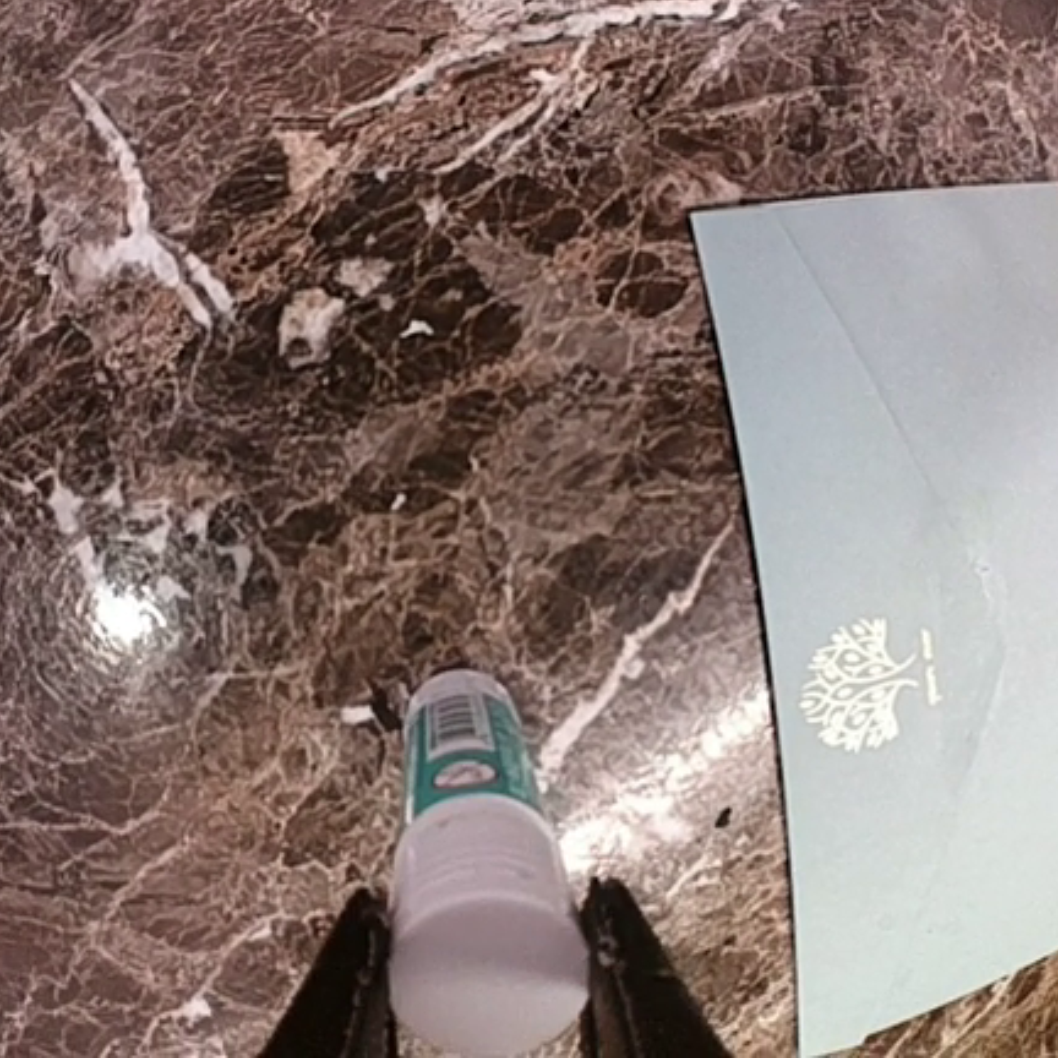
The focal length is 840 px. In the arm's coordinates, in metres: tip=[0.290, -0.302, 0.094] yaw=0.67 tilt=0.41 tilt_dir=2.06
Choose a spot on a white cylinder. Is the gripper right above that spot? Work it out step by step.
White cylinder: at (488, 958)
Spot straight below the gripper: (491, 919)
Error right in the picture ~ -0.002 m
Error up in the picture ~ 0.003 m
Picture right, in the arm's axes = (cos(yaw), sin(yaw)) = (cos(0.67), sin(0.67)) = (0.784, 0.621)
Picture up, in the arm's axes = (-sin(yaw), cos(yaw)) = (-0.621, 0.784)
Move = error right * picture right + error up * picture up = -0.002 * (0.784, 0.621) + 0.003 * (-0.621, 0.784) = (-0.003, 0.001) m
Goal = tip + move = (0.290, -0.302) + (-0.003, 0.001) = (0.287, -0.301) m
Distance to move = sqrt((-0.003)**2 + 0.001**2) = 0.003 m
Lined up (within 0.02 m)? 0.003 < 0.02, so yes
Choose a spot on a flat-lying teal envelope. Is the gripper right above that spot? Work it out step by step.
Flat-lying teal envelope: at (902, 334)
Spot straight below the gripper: (491, 919)
Error right in the picture ~ 0.099 m
Error up in the picture ~ 0.082 m
Picture right, in the arm's axes = (cos(yaw), sin(yaw)) = (cos(0.67), sin(0.67)) = (0.784, 0.621)
Picture up, in the arm's axes = (-sin(yaw), cos(yaw)) = (-0.621, 0.784)
Move = error right * picture right + error up * picture up = 0.099 * (0.784, 0.621) + 0.082 * (-0.621, 0.784) = (0.027, 0.126) m
Goal = tip + move = (0.290, -0.302) + (0.027, 0.126) = (0.317, -0.176) m
Distance to move = sqrt(0.027**2 + 0.126**2) = 0.129 m
Lined up (within 0.02 m)? 0.129 >= 0.02, so no
